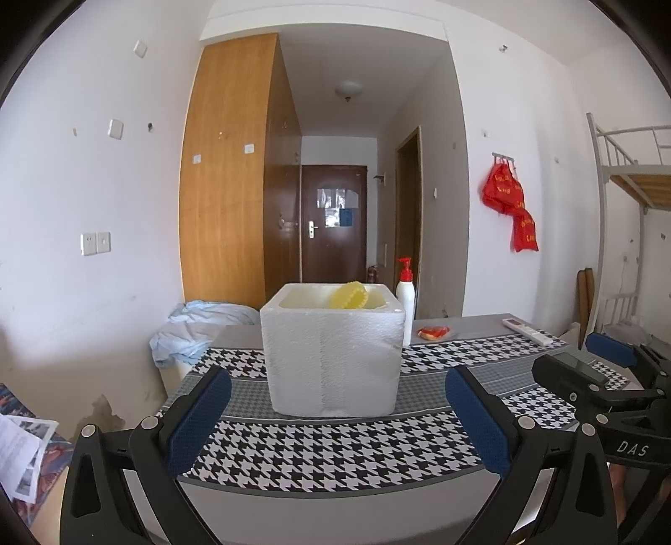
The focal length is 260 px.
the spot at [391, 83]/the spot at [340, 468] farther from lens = The spot at [391, 83].
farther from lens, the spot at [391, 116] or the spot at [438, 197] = The spot at [391, 116].
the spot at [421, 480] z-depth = 22 cm.
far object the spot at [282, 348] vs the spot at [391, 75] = The spot at [391, 75].
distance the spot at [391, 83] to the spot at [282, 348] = 277 cm.
